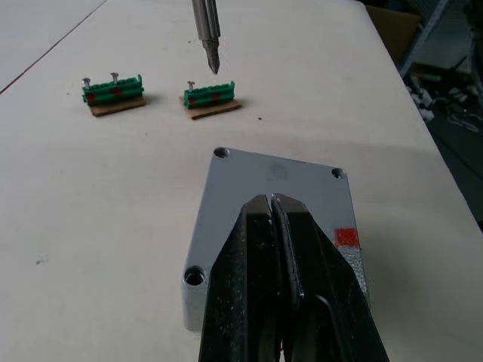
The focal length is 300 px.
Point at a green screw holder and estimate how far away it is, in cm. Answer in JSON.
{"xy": [216, 94], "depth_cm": 26.1}
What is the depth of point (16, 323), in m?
0.136
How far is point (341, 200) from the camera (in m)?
0.145
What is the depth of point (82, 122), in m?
0.232
